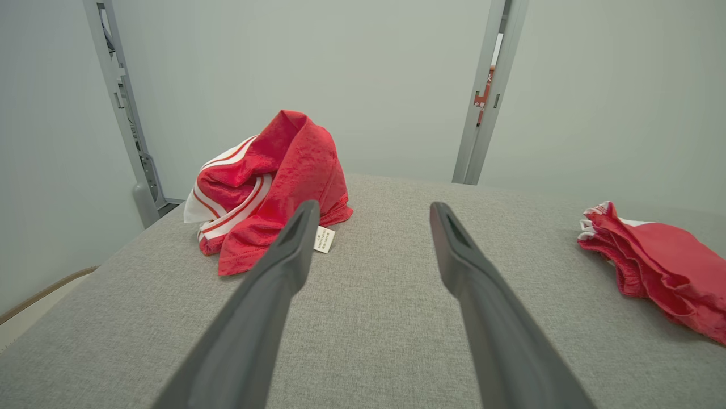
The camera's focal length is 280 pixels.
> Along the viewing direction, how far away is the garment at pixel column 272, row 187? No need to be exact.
approximately 28 centimetres
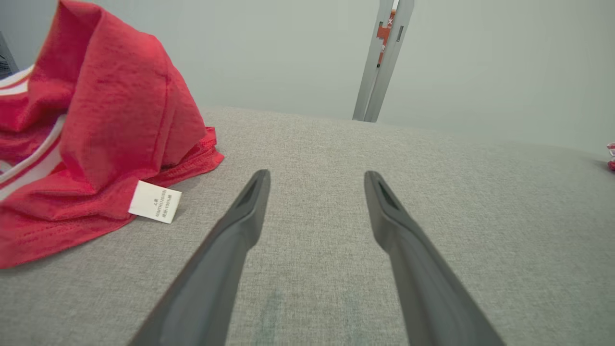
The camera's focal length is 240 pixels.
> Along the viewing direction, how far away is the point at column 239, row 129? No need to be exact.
approximately 31 centimetres
